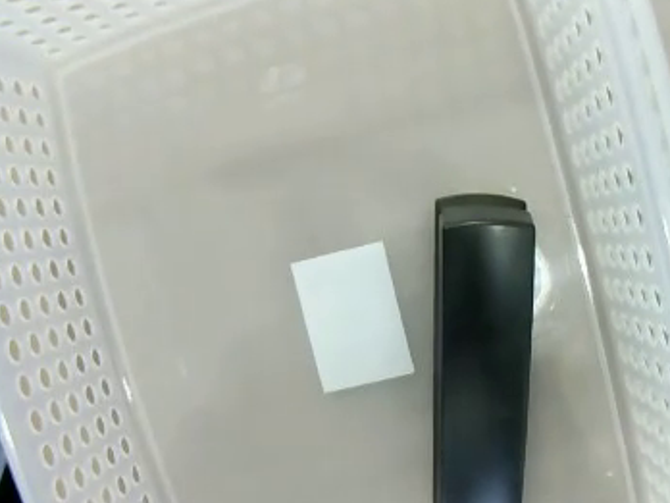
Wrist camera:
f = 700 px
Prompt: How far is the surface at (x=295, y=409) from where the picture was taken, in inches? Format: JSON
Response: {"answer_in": 10.3}

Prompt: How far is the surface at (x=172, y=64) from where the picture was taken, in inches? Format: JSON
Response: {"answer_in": 10.4}

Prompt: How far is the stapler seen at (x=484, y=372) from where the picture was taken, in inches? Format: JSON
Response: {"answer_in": 8.2}

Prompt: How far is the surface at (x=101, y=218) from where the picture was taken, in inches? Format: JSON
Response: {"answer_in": 10.5}

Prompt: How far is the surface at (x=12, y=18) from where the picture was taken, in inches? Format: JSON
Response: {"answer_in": 8.6}

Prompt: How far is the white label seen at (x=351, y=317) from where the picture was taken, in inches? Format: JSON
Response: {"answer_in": 10.1}

